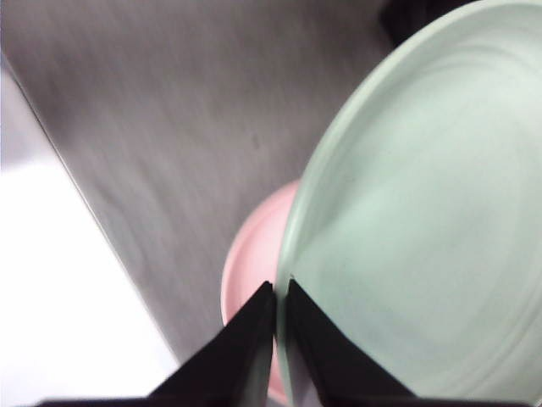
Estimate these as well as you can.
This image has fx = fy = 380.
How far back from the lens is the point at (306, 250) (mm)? 126mm.
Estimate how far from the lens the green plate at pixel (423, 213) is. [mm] 144mm.
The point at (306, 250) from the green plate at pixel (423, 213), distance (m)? 0.050m.
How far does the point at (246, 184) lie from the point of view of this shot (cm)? 34.2cm.
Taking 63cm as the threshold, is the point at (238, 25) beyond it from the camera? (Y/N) N.
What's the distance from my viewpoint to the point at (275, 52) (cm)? 34.9cm.
